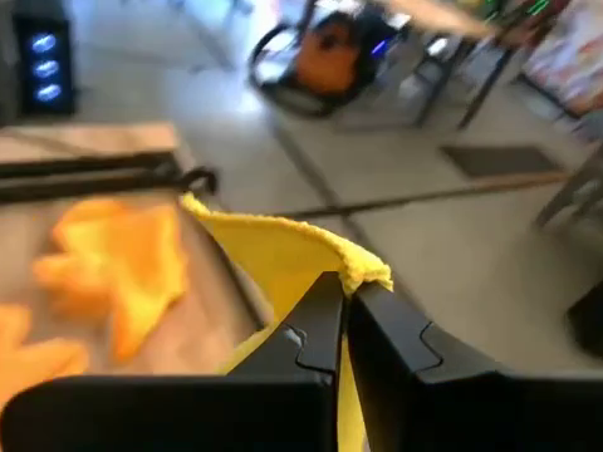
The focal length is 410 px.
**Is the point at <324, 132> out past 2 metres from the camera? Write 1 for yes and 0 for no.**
1

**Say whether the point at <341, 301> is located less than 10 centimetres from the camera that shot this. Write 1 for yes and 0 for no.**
1

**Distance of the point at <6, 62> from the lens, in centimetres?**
167.8 centimetres.

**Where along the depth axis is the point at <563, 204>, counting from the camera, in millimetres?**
2412 millimetres.

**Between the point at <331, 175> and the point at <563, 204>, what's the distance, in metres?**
1.428 metres.

